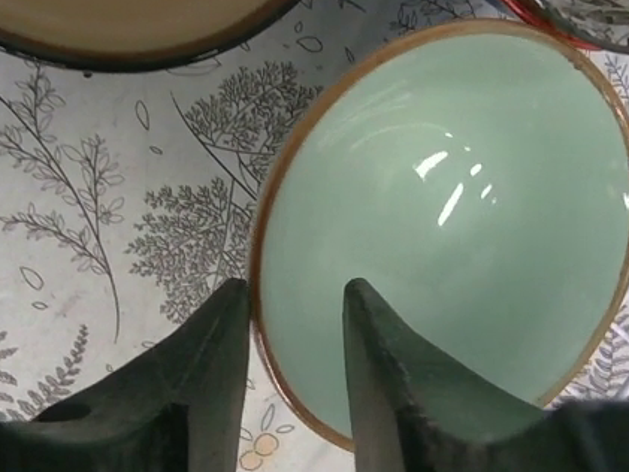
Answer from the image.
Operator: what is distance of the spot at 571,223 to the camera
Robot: 18.5 cm
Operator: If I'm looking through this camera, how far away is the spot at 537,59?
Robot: 16.4 cm
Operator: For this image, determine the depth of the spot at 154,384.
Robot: 8.6 cm
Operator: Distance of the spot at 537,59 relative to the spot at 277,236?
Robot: 8.0 cm
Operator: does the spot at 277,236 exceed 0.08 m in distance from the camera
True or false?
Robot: true
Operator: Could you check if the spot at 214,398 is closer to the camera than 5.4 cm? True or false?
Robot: false
